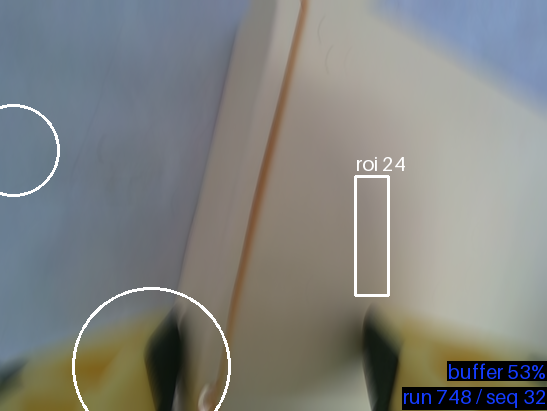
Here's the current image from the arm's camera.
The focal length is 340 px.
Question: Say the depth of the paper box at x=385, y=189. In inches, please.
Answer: 3.7 inches

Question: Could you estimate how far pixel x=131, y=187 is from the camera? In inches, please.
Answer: 4.0 inches

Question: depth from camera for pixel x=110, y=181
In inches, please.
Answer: 3.9 inches

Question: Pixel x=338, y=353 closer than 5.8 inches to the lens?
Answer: Yes

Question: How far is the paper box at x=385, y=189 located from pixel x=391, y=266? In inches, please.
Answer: 0.9 inches

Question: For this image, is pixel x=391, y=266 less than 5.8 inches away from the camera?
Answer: Yes

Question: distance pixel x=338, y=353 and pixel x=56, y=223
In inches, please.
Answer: 3.4 inches

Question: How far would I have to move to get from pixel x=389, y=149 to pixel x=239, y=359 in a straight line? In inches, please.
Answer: 2.7 inches

